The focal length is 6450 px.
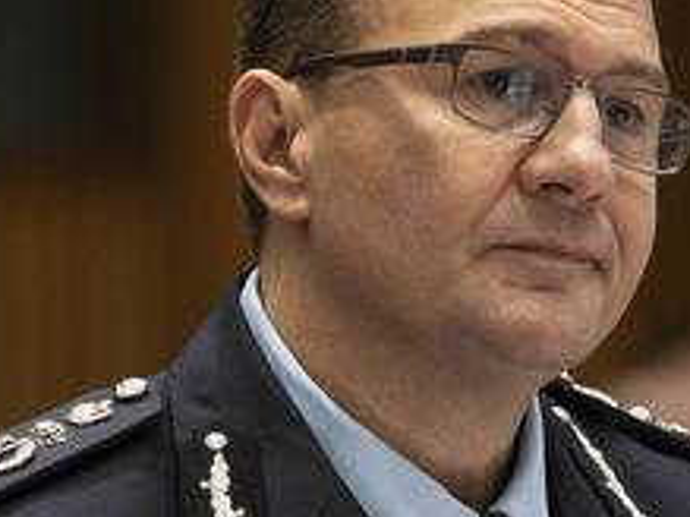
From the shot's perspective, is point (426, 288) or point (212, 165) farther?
point (212, 165)

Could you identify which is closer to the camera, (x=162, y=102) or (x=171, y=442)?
(x=171, y=442)

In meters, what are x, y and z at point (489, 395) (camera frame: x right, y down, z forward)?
(0.11, 0.10, 4.86)

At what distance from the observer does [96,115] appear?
16.7 metres

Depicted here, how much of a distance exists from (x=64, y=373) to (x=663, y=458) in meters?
11.2

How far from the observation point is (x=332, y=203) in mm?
4818

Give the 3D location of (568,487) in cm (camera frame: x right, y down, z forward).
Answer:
(18, 18, 511)

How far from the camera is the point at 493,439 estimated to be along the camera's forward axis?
4.94 m

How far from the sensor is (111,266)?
54.9 feet

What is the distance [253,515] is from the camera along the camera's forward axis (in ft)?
15.5

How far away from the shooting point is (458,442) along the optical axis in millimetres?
4897

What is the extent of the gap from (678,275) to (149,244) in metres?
1.48

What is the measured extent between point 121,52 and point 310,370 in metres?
11.7

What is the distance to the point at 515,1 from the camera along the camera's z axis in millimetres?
4800

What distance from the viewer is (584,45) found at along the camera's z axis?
482cm

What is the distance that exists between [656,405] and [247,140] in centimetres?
996

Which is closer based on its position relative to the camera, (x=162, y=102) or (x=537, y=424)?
(x=537, y=424)

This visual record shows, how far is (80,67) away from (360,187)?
464 inches

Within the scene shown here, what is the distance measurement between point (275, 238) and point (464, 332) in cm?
30

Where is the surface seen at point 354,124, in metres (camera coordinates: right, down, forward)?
(0.01, -0.10, 4.82)

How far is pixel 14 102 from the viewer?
647 inches
